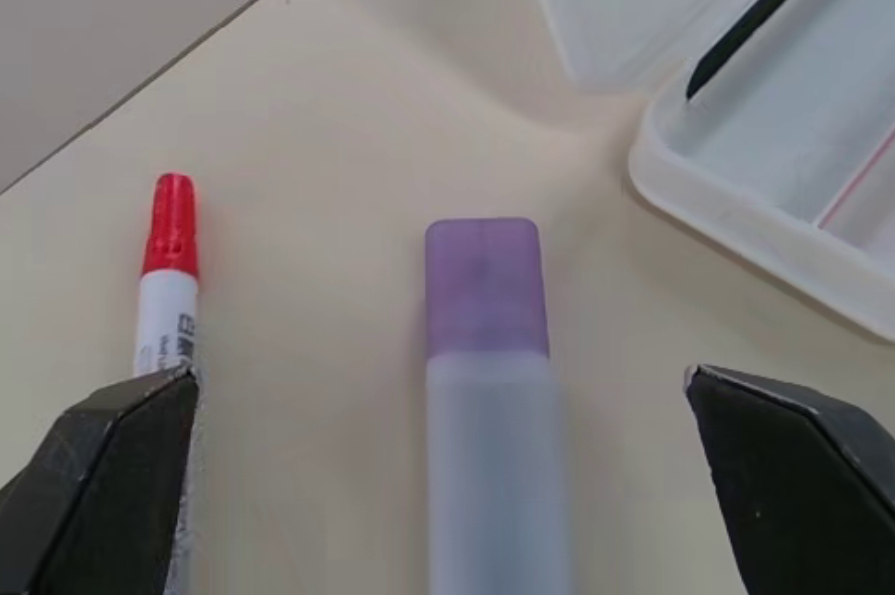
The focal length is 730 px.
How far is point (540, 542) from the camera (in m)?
0.14
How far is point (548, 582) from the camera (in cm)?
13.5
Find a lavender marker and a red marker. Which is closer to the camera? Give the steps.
Lavender marker: pixel (494, 481), depth: about 14.1 cm
Red marker: pixel (167, 320), depth: about 16.8 cm
Comparison: 14.1 < 16.8
Answer: lavender marker
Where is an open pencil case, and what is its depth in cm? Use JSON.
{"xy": [794, 224], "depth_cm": 16.2}
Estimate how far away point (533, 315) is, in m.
0.15
